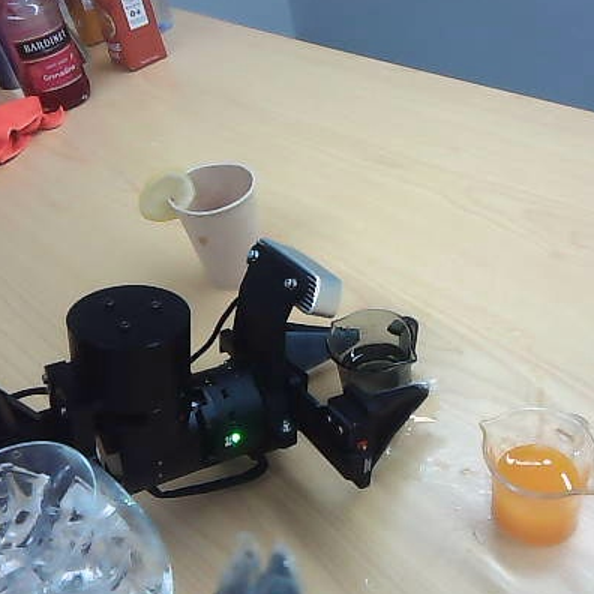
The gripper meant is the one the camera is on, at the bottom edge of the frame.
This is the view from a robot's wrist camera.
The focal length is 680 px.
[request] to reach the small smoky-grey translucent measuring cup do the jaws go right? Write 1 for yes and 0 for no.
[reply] 1
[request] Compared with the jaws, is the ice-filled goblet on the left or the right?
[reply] Left.
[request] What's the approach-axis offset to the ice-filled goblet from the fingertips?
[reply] 95 mm or so.
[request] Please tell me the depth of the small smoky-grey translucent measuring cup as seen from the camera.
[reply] It's about 468 mm away.
